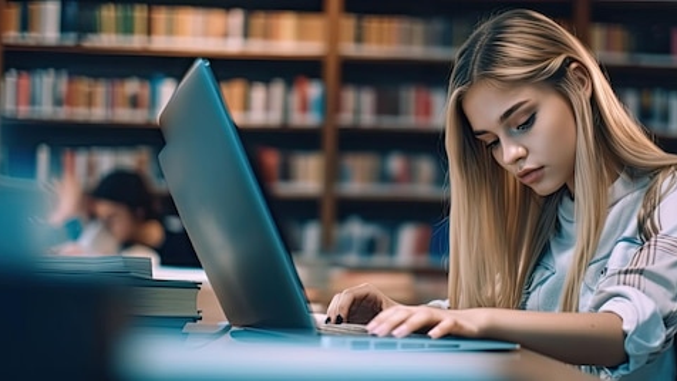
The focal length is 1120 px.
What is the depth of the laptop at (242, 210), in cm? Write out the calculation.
Edges: (196, 60), (511, 350)
True size: about 33.6 cm
Size in the image = sqrt((511 - 196)^2 + (350 - 60)^2) = 428 px
Depth = focal length * true size / size in the image = 1120 * 33.6 / 428 = 87.9 cm
